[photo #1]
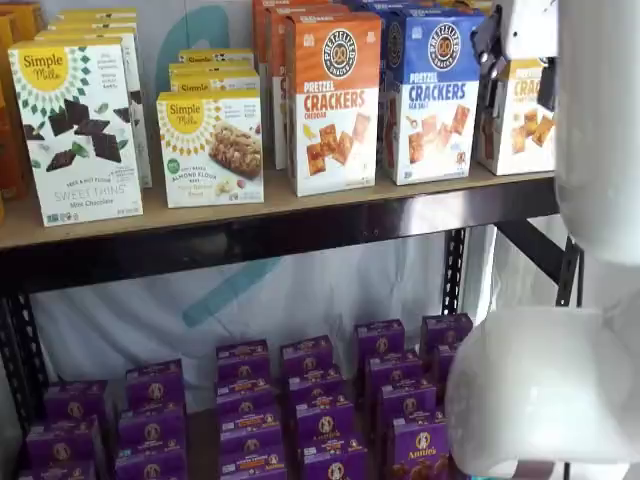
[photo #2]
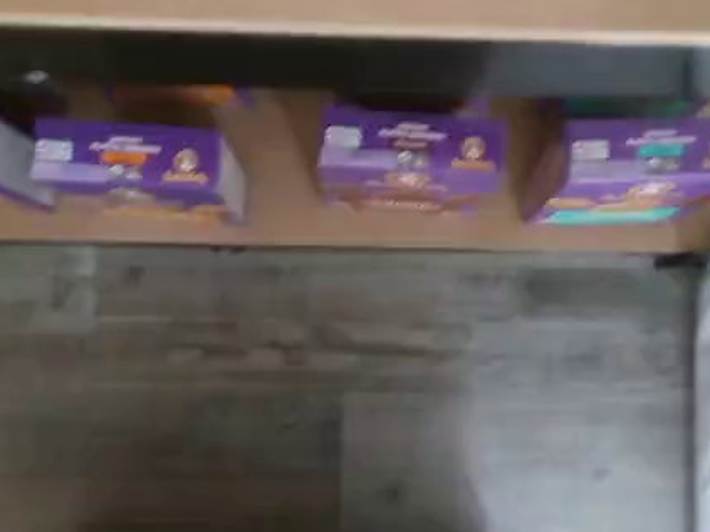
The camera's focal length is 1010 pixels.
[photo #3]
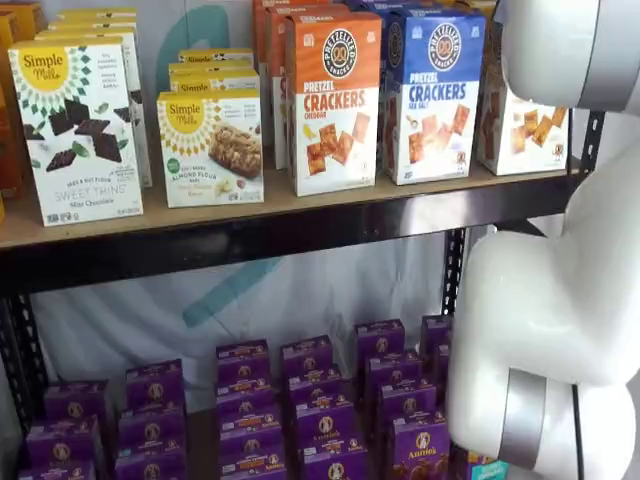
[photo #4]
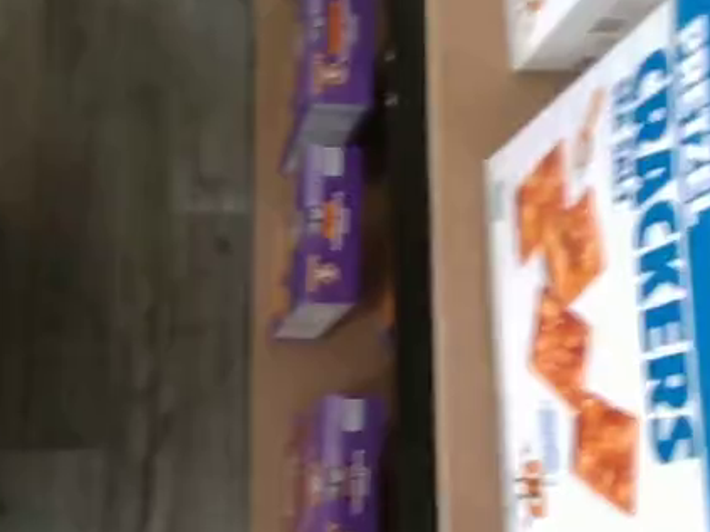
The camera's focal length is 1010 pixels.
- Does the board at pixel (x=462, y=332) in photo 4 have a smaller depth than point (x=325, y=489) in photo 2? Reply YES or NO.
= YES.
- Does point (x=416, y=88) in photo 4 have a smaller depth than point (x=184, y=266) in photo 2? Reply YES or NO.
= YES.
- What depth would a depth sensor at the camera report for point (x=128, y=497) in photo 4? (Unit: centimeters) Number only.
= 102.3
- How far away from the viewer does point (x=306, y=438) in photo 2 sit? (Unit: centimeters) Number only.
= 100.6
